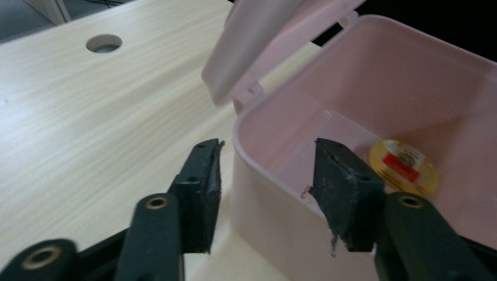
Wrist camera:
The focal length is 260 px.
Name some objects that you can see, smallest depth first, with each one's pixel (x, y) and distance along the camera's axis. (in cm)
- yellow round tin: [402, 166]; 26.0 cm
- pink plastic box: [379, 79]; 27.3 cm

